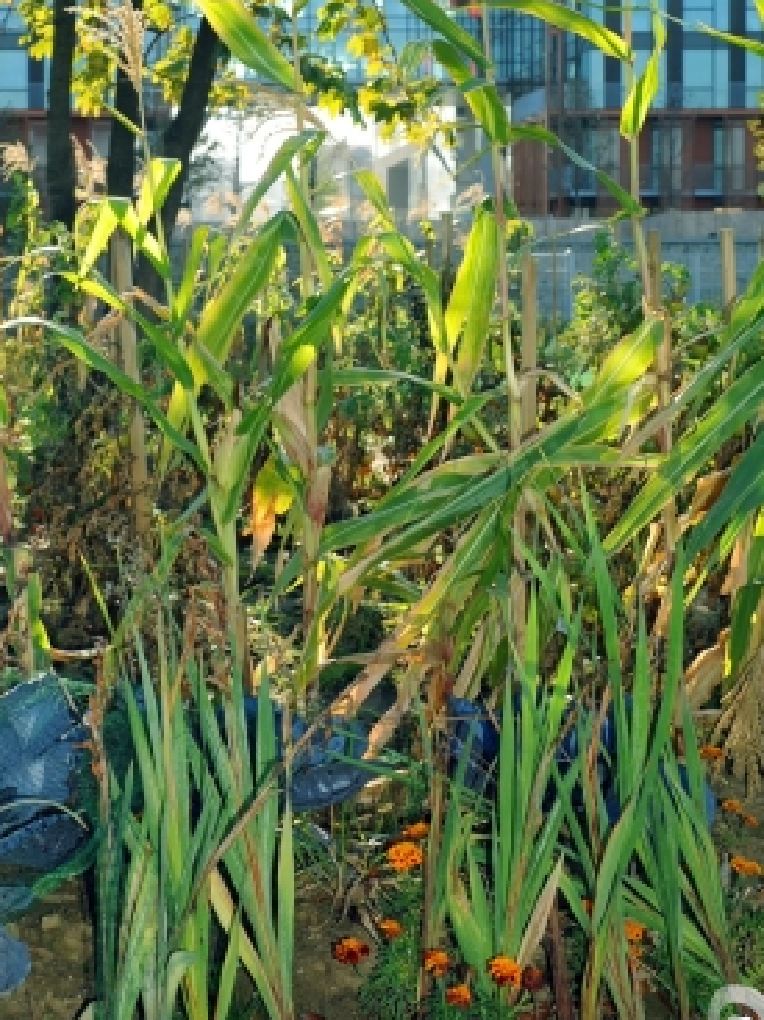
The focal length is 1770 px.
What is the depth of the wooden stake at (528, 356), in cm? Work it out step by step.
Edges: (530, 253), (527, 436)
True size: about 38.7 cm
Size in the image = sqrt((530 - 527)^2 + (436 - 253)^2) = 183 px
Distance = focal length * true size / size in the image = 1770 * 38.7 / 183 = 374.3 cm
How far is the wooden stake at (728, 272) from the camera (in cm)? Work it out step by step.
Edges: (726, 226), (730, 306)
True size: about 22.2 cm
Size in the image = sqrt((730 - 726)^2 + (306 - 226)^2) = 80 px
Distance = focal length * true size / size in the image = 1770 * 22.2 / 80 = 491.2 cm
